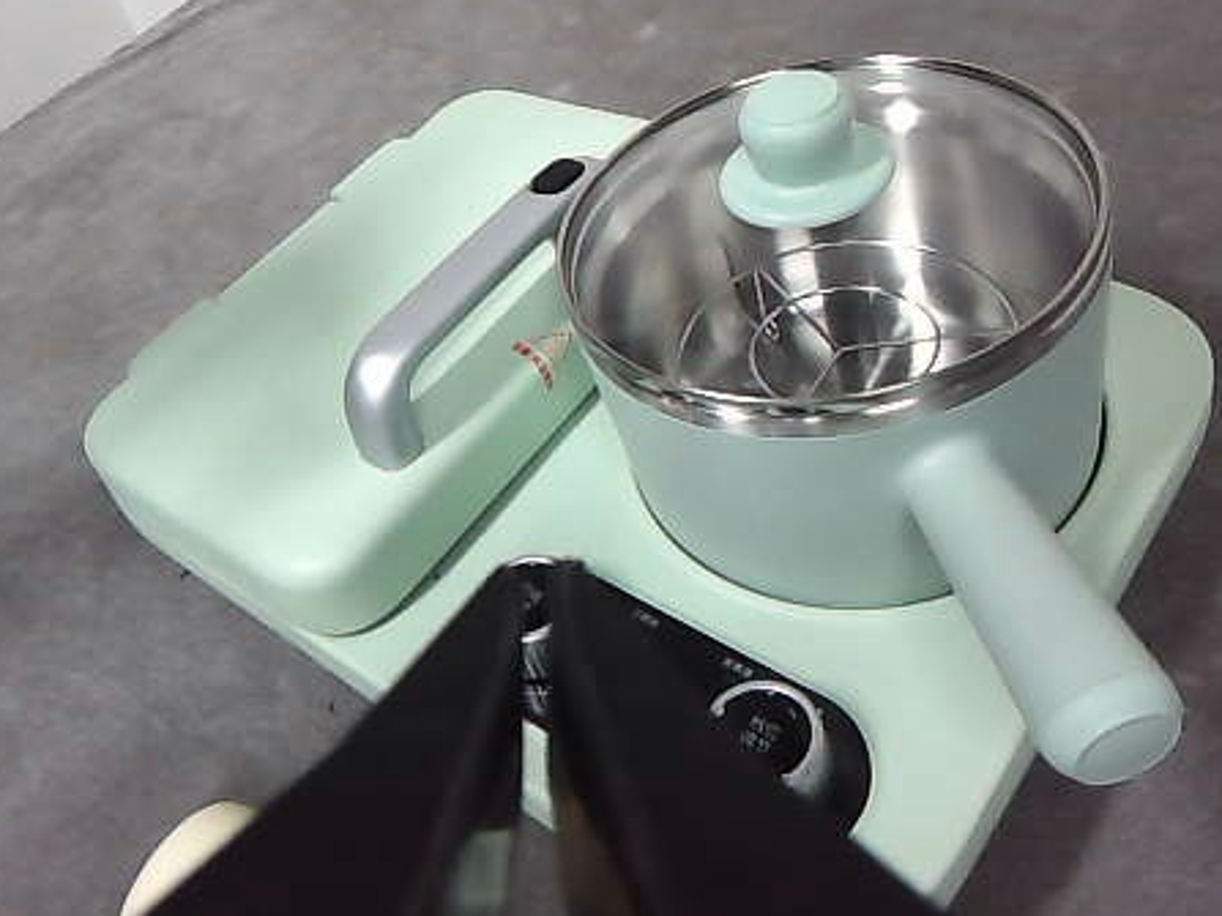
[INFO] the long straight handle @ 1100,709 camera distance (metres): 0.259
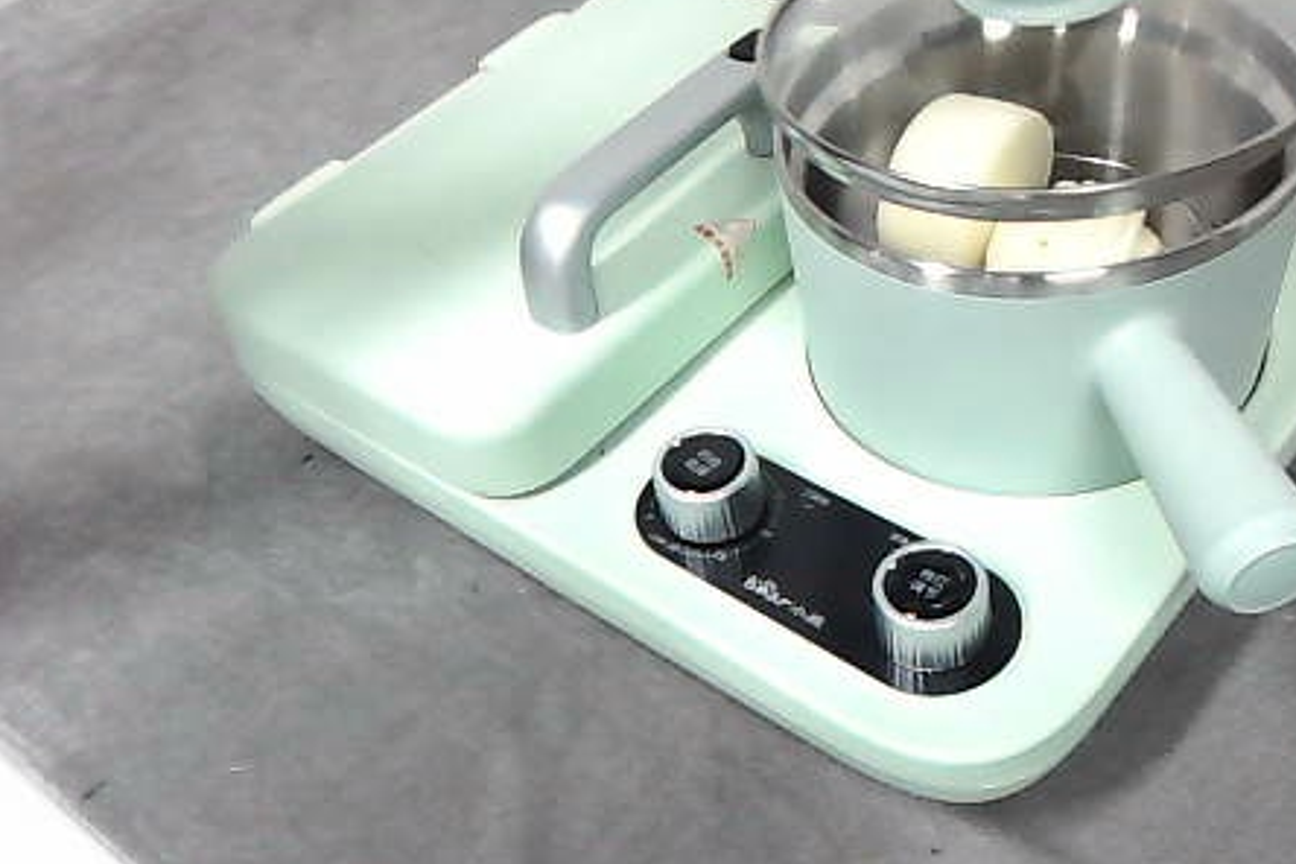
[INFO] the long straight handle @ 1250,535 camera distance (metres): 0.309
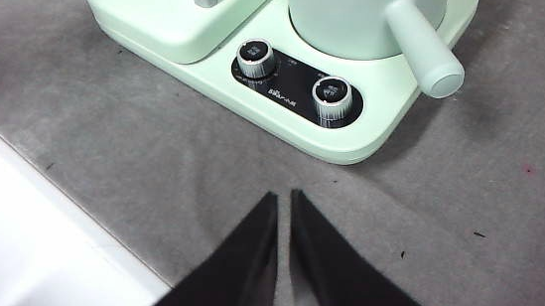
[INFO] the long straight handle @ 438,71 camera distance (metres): 0.309
